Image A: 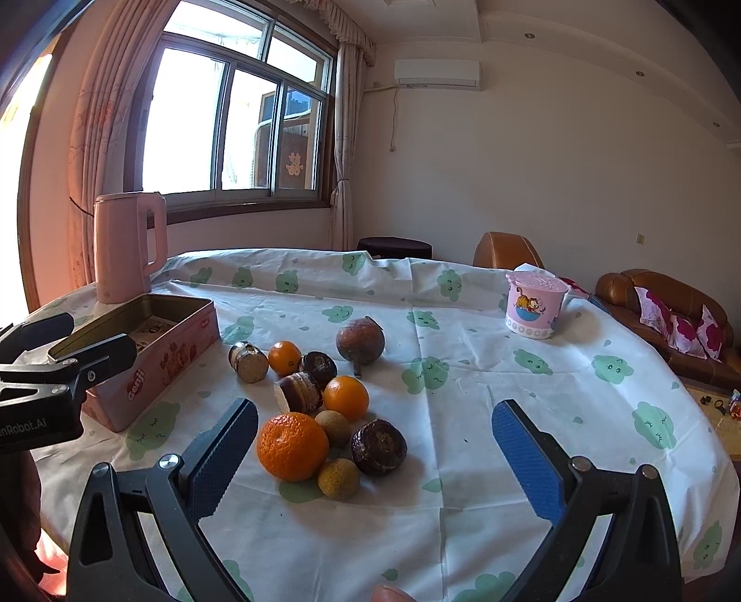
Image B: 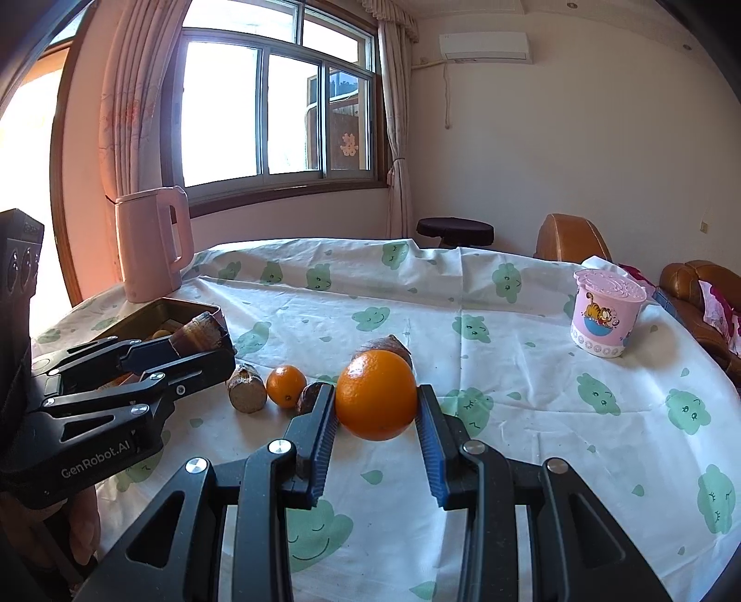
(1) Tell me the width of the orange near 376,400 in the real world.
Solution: 3.2 cm.
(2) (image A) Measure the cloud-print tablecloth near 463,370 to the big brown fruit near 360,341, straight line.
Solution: 11.7 cm.
